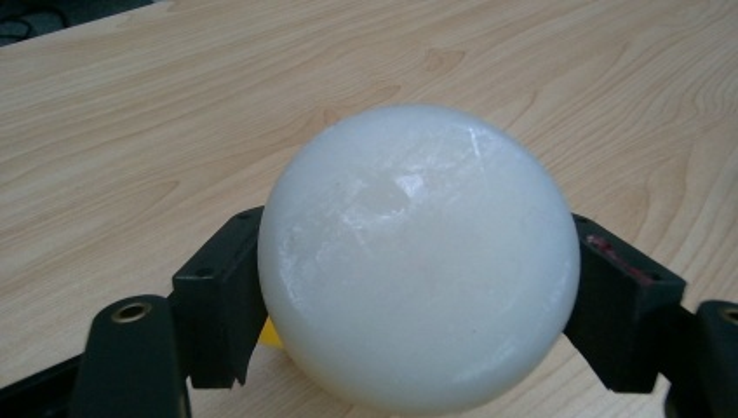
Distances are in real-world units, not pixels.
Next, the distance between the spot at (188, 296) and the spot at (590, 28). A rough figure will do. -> 38 cm
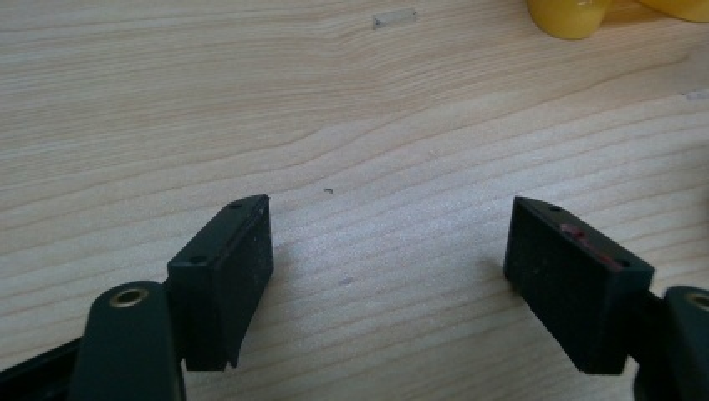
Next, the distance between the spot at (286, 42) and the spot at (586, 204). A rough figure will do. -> 13 cm
